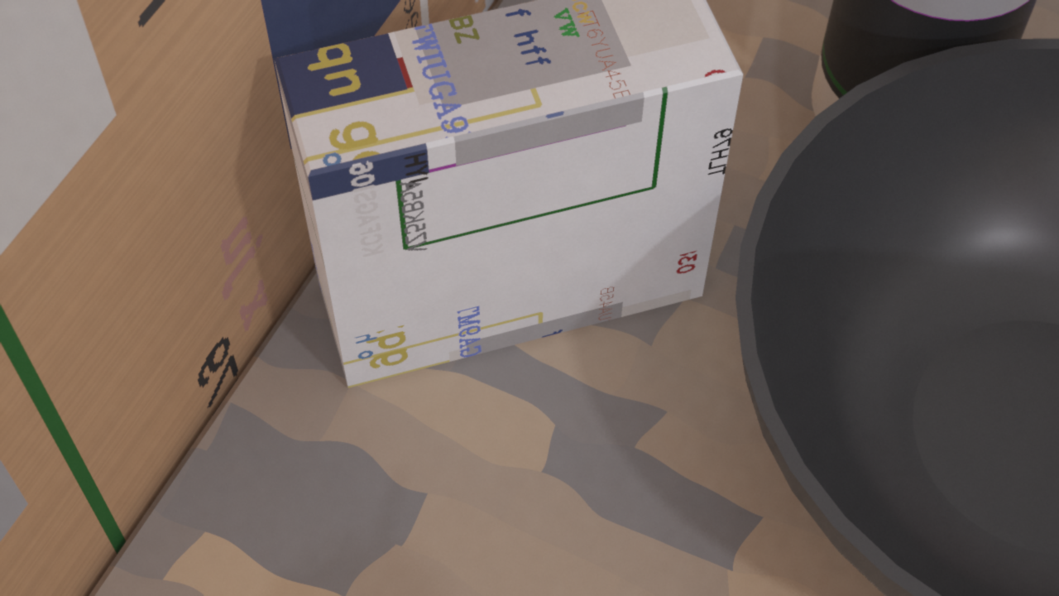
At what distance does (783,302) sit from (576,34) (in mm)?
74

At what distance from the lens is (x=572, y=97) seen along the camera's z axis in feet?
0.94

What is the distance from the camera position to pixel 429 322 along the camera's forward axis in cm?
33.0

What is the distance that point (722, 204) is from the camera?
1.219 feet

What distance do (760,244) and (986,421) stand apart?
7.1 centimetres

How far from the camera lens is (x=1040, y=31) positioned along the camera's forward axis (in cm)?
40.3

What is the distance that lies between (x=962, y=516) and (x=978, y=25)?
106 millimetres

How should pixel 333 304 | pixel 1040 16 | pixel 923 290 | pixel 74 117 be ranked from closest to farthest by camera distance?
pixel 74 117 → pixel 333 304 → pixel 923 290 → pixel 1040 16

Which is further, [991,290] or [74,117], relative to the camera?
[991,290]

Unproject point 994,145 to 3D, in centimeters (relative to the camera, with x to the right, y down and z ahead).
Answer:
(10.6, -3.5, 34.8)

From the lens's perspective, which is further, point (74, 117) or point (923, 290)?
point (923, 290)

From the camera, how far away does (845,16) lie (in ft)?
1.16

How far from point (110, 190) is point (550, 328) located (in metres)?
0.11

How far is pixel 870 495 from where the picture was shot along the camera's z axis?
0.32 m

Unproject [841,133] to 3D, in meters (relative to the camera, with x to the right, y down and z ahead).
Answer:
(0.067, -0.035, 0.327)

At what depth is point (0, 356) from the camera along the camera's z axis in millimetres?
256

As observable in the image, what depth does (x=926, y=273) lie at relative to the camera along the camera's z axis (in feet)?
1.15

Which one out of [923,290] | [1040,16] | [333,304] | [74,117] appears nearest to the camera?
[74,117]

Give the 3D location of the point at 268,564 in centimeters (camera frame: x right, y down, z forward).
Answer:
(-5.5, 5.6, 32.0)

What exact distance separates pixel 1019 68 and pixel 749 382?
106mm

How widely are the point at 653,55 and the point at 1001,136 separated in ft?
0.33

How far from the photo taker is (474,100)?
0.939 feet
